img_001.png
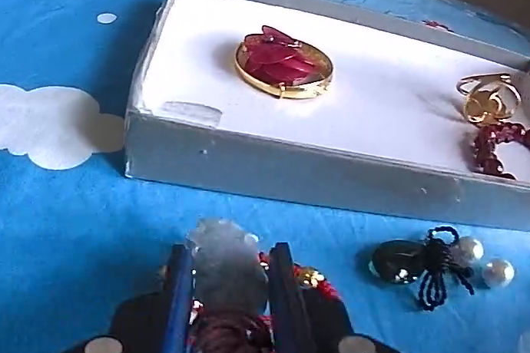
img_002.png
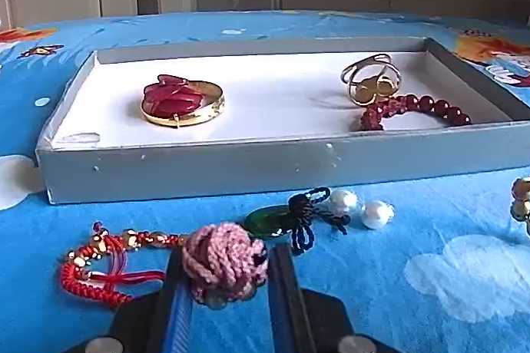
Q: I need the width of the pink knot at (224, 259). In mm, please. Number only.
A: 19
